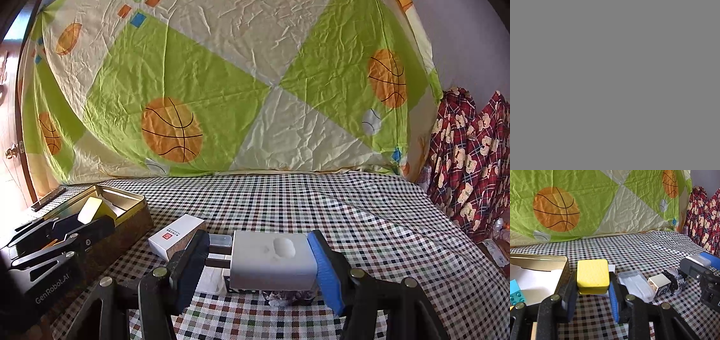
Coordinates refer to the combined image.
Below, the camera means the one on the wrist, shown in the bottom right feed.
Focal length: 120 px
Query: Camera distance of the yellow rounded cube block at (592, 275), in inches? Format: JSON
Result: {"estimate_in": 4.1}
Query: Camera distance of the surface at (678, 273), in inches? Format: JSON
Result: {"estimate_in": 9.4}
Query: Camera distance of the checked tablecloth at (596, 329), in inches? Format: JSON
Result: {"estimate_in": 6.0}
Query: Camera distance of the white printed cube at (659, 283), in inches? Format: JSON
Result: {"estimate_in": 8.3}
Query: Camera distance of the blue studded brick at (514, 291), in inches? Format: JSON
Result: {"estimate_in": 5.4}
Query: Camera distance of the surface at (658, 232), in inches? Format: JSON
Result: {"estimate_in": 21.2}
